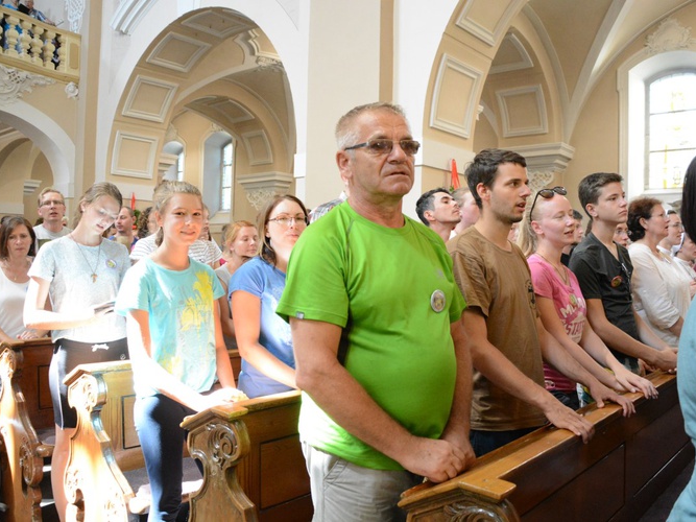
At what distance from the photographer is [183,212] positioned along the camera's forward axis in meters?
2.29

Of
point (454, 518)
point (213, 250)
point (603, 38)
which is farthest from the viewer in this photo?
point (603, 38)

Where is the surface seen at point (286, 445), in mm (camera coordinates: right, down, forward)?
(-214, 640, 2123)

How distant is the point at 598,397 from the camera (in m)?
2.10

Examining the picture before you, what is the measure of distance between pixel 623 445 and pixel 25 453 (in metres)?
2.80

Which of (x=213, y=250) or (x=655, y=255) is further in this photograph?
(x=213, y=250)

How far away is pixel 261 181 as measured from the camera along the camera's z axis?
12470mm

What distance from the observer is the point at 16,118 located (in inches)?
342

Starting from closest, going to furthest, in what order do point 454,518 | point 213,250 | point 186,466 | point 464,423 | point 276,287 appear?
point 454,518, point 464,423, point 276,287, point 186,466, point 213,250

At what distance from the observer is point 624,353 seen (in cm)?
275

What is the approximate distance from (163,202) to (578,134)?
27.2 feet

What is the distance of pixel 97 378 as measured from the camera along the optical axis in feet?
8.29

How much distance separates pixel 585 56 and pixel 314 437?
8205mm

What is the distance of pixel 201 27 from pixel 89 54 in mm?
2218

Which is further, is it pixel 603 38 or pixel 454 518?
pixel 603 38

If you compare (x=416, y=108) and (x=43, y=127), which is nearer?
(x=416, y=108)

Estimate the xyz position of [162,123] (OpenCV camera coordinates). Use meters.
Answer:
(-2.79, -2.06, 9.19)

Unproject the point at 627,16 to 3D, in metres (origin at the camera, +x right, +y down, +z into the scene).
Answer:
(3.66, -3.20, 7.98)

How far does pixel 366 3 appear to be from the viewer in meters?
5.45

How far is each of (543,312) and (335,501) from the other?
1.24 meters

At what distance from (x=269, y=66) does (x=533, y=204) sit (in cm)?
816

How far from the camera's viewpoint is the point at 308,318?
51.4 inches

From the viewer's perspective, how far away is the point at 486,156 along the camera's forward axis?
83.0 inches
